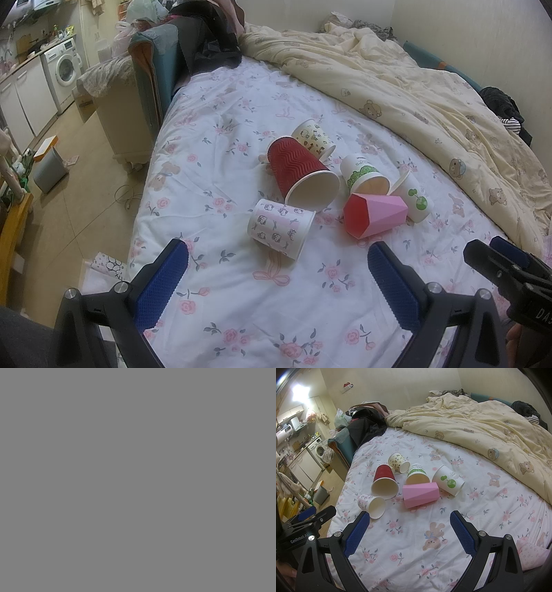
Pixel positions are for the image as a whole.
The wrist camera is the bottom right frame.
Measure the width of the faceted pink cup @ (420, 493) from the image. About 60 mm.
Find the distance between the cartoon-print cup @ (398, 463) and the camera. About 404 mm.
What's the distance to the green-banded cup @ (416, 475) from the camera position? About 319 mm.
What is the length of the faceted pink cup @ (420, 493) at its widest or tallest, whichever is longer? About 97 mm.
Tell me the distance between the green globe @ (450, 481) and the flowered bedsheet @ (414, 540). About 183 mm.
Which is closer: the faceted pink cup @ (420, 493), the flowered bedsheet @ (414, 540)? The flowered bedsheet.
